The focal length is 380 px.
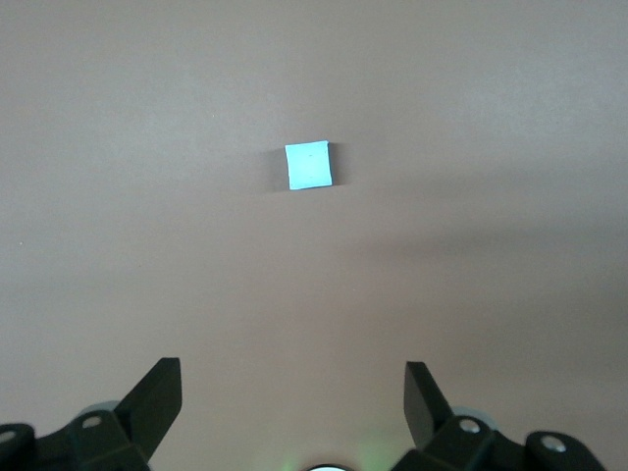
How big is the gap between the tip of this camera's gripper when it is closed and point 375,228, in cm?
45.2

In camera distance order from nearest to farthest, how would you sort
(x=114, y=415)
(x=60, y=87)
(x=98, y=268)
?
(x=114, y=415)
(x=60, y=87)
(x=98, y=268)

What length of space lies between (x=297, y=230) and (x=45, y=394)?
0.550 meters

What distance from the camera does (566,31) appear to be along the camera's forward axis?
53.0 cm

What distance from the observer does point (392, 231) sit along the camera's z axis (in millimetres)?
598

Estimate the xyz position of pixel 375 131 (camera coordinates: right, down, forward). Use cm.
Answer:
(8.7, -16.0, 56.6)

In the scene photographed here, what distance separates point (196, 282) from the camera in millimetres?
624

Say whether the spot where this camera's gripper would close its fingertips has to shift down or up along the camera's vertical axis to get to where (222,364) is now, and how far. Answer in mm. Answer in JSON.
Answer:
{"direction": "down", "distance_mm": 154}

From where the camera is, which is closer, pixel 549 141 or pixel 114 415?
pixel 114 415

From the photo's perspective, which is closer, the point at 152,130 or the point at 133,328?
the point at 152,130

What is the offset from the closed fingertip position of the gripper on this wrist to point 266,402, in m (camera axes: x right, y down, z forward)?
(-0.080, 0.227, 0.508)

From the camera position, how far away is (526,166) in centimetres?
57.1

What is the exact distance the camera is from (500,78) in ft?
1.788

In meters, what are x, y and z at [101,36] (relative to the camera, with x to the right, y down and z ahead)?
(-0.311, -0.293, 0.545)

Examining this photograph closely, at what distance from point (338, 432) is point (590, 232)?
538 millimetres

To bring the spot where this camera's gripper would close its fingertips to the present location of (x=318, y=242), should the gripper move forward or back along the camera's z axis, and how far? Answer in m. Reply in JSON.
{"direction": "forward", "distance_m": 0.440}

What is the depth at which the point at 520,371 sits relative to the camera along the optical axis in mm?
646

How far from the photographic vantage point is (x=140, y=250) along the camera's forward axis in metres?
0.614

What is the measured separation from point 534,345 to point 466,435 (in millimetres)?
638

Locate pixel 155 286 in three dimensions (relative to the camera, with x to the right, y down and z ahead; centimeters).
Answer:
(-26.7, 7.7, 62.7)

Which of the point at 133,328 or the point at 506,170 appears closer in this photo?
the point at 506,170

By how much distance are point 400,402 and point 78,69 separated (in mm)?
741

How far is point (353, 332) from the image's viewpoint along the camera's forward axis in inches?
25.11

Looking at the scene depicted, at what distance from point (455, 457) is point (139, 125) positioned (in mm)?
610

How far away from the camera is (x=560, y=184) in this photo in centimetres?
57.6

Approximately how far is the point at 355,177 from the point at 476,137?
0.188m

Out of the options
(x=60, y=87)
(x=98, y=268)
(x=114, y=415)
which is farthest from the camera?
(x=98, y=268)
